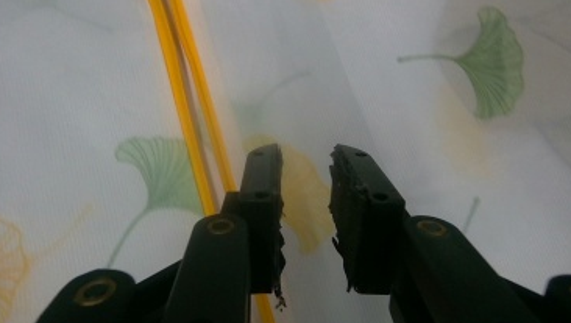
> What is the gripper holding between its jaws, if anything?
The gripper isn't holding anything between its jaws.
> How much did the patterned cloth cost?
Can't tell from the photo
> Check: the point at pixel column 184, row 95 nearer than 7cm to camera?
no
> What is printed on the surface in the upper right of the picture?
A green fan-shaped leaf
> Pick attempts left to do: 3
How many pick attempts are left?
3 pick attempts
